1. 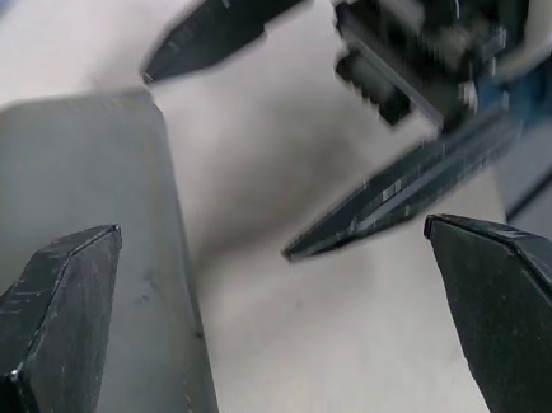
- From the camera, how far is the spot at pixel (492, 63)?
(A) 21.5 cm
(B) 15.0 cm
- B
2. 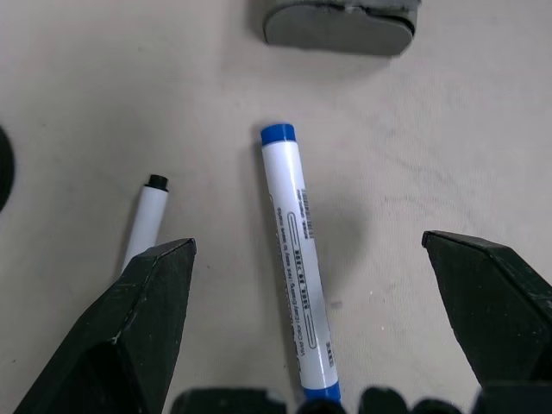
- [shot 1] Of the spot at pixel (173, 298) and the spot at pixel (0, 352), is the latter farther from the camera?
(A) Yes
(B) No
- B
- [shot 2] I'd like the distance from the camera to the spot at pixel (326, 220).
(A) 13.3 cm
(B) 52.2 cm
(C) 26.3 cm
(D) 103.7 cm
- A
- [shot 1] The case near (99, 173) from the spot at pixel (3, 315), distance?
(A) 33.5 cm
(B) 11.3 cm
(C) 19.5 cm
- B
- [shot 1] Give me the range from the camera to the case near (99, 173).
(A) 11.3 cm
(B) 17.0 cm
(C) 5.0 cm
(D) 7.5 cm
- B
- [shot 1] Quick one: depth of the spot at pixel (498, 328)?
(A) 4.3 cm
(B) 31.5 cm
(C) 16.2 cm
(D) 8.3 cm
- D
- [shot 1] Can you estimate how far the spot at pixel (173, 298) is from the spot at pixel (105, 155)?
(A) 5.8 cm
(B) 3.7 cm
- A
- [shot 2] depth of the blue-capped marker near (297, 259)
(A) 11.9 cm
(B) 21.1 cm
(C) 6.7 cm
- A
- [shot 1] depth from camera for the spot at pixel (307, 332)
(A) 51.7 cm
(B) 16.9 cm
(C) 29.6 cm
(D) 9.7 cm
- B
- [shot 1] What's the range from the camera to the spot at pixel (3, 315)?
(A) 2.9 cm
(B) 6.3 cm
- B
